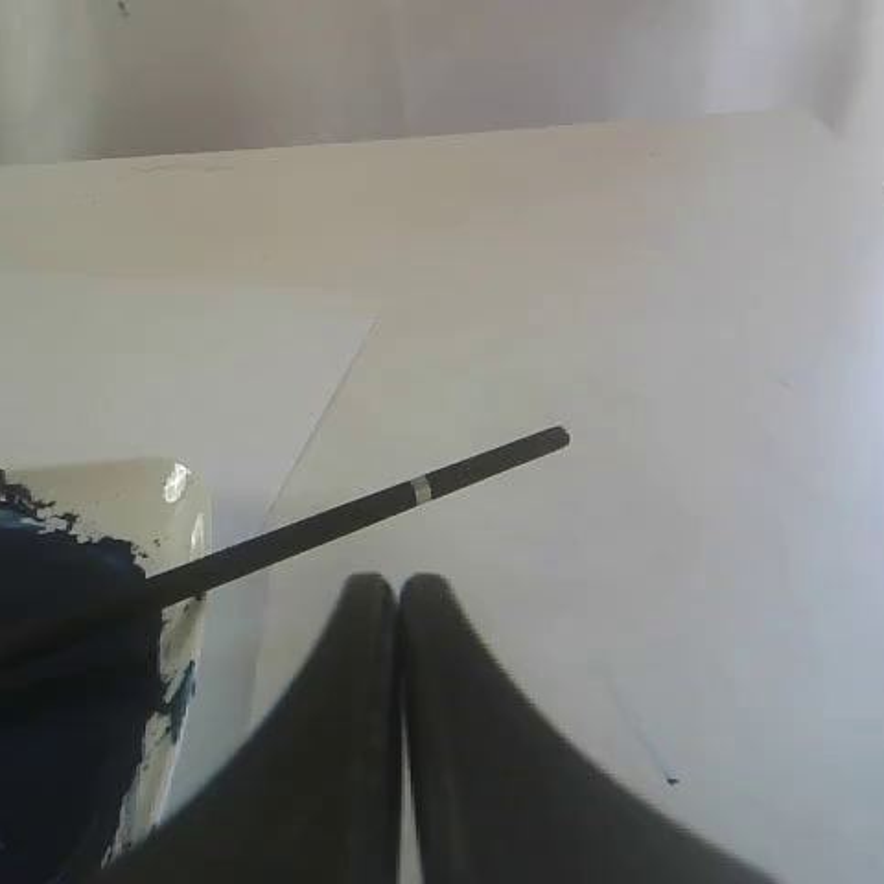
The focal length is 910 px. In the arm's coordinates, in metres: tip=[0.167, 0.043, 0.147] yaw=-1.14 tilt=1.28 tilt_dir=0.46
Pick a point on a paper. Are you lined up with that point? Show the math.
Paper: pixel (107, 369)
Going straight down, the gripper lands: below the image
Offset right in the image ≈ -0.154 m
Offset up in the image ≈ 0.312 m
Image right, in the arm's axes = (cos(yaw), sin(yaw)) = (cos(-1.14), sin(-1.14)) = (0.418, -0.909)
Image up, in the arm's axes = (-sin(yaw), cos(yaw)) = (0.909, 0.418)
Move = offset right × image right + offset up × image up = -0.154 × (0.418, -0.909) + 0.312 × (0.909, 0.418) = (0.219, 0.270) m
Goal = tip + move = (0.167, 0.043) + (0.219, 0.270) = (0.386, 0.313) m
Distance to move = √(0.219² + 0.270²) = 0.348 m
Lined up (within 0.02 m)? 0.348 ≥ 0.02, so no
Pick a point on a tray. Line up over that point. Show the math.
Tray: pixel (170, 507)
Going straight down, the gripper lands: below the image
Offset right in the image ≈ -0.094 m
Offset up in the image ≈ 0.186 m
Image right, in the arm's axes = (cos(yaw), sin(yaw)) = (cos(-1.14), sin(-1.14)) = (0.418, -0.909)
Image up, in the arm's axes = (-sin(yaw), cos(yaw)) = (0.909, 0.418)
Move = offset right × image right + offset up × image up = -0.094 × (0.418, -0.909) + 0.186 × (0.909, 0.418) = (0.130, 0.163) m
Goal = tip + move = (0.167, 0.043) + (0.130, 0.163) = (0.297, 0.206) m
Distance to move = √(0.130² + 0.163²) = 0.208 m
Lined up to begin with (within 0.02 m)? 0.208 ≥ 0.02, so no
